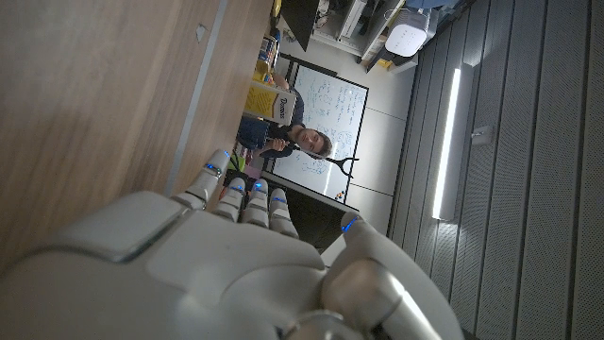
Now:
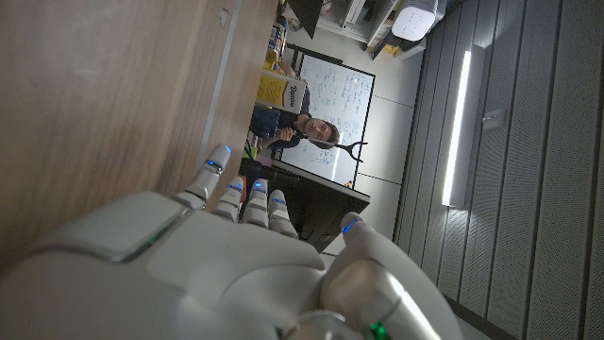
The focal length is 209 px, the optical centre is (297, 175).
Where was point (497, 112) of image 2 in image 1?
[485, 129]
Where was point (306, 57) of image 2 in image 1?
[301, 67]
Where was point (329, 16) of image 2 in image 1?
[325, 29]
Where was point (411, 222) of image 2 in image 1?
[403, 234]
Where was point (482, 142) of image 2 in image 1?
[471, 157]
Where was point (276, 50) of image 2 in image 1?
[268, 62]
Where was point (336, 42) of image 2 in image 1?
[331, 55]
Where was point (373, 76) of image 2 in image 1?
[366, 89]
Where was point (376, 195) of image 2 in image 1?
[367, 208]
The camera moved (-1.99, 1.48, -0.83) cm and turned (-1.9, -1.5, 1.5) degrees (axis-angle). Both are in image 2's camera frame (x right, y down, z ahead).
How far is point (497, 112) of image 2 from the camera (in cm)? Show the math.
Same point in image 1: (485, 129)
Lens distortion: small
With the camera's turn undone = (485, 129) rotated by (1.9, 1.5, -1.5) degrees = (495, 115)
Disparity in y = 115 - 112 = 3 px, too small to triangulate
Depth ~ 149.4 cm
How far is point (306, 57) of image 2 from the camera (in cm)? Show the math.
Same point in image 1: (301, 67)
Lens distortion: small, but non-square pixels can throw off triangulation
Depth ~ 211.6 cm
